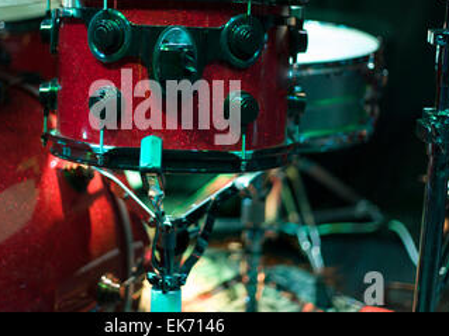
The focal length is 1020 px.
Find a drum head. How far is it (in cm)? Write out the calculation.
Position in the image: (337, 44)
Opposite edges: (299, 55), (380, 44)
Size in the image = √((380 - 299)² + (55 - 44)²) = 82 px
Actual size ≈ 13.0 cm
Distance from the camera = focal length · actual size / size in the image = 1020 · 13.0 / 82 = 161.7 cm
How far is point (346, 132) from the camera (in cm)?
147.8
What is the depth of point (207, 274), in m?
1.775
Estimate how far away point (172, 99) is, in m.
1.093
